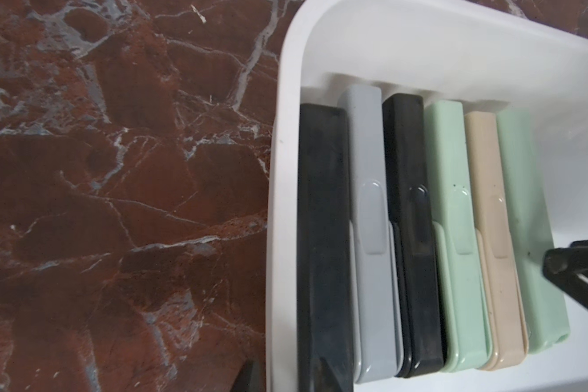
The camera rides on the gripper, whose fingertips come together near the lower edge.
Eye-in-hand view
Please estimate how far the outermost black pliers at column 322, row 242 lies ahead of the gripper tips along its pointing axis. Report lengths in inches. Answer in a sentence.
The axial distance from the jaws to the outermost black pliers at column 322, row 242 is 2.1 in.

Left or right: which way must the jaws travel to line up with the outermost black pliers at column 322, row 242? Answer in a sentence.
With the gripper as reference, the outermost black pliers at column 322, row 242 sit to the right.

